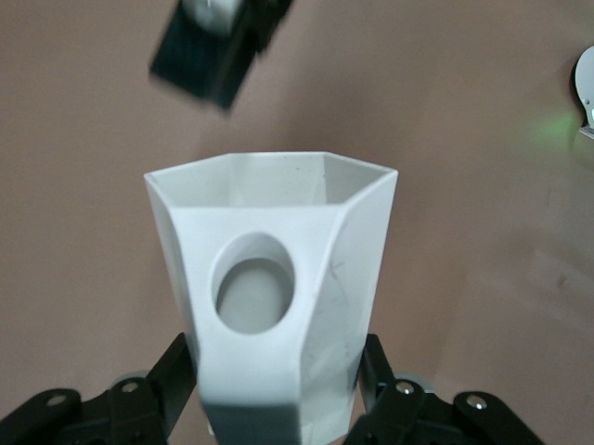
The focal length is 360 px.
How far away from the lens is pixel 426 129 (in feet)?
1.90

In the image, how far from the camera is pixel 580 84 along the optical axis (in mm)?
659

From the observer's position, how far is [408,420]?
94mm

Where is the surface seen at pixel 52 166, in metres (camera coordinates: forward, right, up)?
(0.452, -0.314, 0.076)

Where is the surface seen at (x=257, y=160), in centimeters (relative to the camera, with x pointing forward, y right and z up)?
(16.5, -1.9, 3.0)

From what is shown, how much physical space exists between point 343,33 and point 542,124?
0.39 metres

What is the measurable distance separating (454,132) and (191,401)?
569mm

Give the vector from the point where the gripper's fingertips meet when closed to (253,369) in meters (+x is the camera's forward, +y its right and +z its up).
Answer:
(-0.058, -0.003, 0.020)

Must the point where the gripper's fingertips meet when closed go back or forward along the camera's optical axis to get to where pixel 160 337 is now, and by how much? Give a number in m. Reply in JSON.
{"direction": "forward", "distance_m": 0.305}

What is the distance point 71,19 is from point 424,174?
1.783 ft

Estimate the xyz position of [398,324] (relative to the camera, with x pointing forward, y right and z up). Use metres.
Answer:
(0.548, 0.151, -0.149)

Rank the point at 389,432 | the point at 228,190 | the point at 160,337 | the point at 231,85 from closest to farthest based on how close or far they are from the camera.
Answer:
the point at 389,432 → the point at 228,190 → the point at 231,85 → the point at 160,337

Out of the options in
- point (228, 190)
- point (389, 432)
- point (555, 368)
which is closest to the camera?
point (389, 432)

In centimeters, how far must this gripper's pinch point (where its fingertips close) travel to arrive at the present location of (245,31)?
17.4

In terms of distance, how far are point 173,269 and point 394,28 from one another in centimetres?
60.8

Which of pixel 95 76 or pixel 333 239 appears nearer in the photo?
pixel 333 239

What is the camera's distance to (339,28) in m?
0.56

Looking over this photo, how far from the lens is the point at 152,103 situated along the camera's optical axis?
48.5 centimetres

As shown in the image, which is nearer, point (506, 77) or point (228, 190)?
point (228, 190)

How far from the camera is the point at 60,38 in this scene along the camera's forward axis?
1.523 feet

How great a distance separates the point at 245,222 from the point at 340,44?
544 millimetres

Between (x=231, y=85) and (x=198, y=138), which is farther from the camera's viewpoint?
(x=198, y=138)

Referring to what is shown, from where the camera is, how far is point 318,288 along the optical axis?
10.2 cm

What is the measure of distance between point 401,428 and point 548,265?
26.40 inches

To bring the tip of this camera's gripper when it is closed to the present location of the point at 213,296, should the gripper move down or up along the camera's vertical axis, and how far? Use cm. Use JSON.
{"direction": "up", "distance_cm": 4.3}

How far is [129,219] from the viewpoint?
47.0 cm

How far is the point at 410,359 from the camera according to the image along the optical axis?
1.803 ft
